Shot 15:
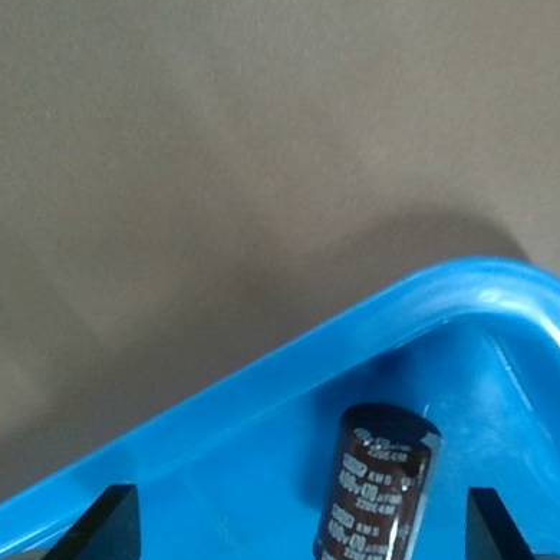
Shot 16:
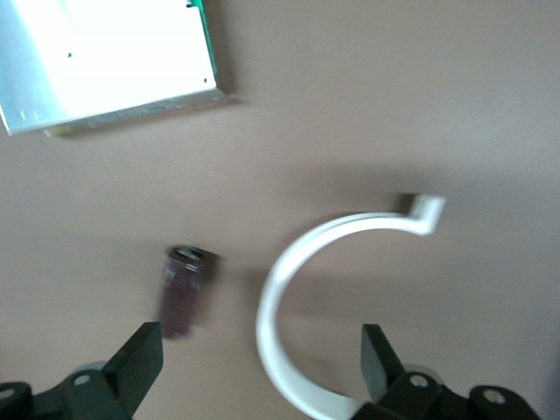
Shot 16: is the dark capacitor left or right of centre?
left
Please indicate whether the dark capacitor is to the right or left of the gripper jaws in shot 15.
right
